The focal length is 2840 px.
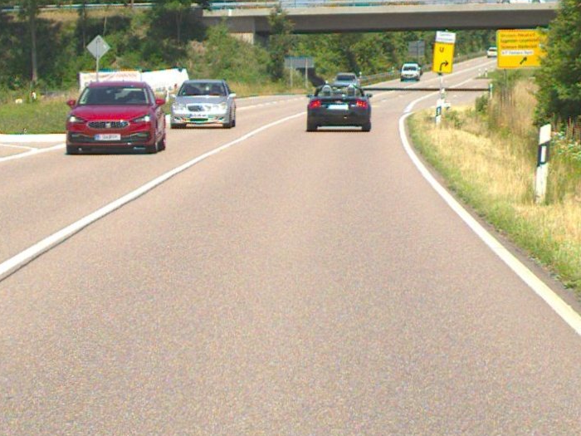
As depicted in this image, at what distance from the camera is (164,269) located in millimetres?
22129

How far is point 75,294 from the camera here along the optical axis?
63.5 ft

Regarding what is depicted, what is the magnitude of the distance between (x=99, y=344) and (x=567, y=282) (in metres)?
5.78

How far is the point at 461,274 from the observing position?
844 inches

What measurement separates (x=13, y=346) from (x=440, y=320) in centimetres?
307

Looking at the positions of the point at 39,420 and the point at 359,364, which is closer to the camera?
the point at 39,420

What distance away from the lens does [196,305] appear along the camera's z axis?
1863 cm

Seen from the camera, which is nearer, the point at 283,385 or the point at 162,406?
the point at 162,406

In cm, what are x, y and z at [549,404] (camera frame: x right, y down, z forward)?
(119, 85, 1310)

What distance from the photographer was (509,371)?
47.9 ft

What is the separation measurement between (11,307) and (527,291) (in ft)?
12.2

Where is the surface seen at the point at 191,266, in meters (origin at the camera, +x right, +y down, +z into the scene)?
(-0.77, 0.37, 22.24)

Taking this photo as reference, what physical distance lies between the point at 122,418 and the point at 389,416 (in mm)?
1183

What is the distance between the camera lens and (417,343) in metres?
16.0

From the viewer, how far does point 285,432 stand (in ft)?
40.1

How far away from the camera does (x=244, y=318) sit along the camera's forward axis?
17750mm

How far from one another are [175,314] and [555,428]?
5.86 meters

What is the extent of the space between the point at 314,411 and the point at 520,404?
1073 millimetres

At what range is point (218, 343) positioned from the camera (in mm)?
15951

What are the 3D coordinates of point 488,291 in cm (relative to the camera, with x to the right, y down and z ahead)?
(139, 51, 1993)

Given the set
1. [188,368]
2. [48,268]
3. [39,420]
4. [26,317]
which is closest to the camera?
[39,420]

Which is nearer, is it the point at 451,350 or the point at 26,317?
the point at 451,350

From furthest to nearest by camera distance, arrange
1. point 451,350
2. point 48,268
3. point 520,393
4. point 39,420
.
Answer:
point 48,268
point 451,350
point 520,393
point 39,420
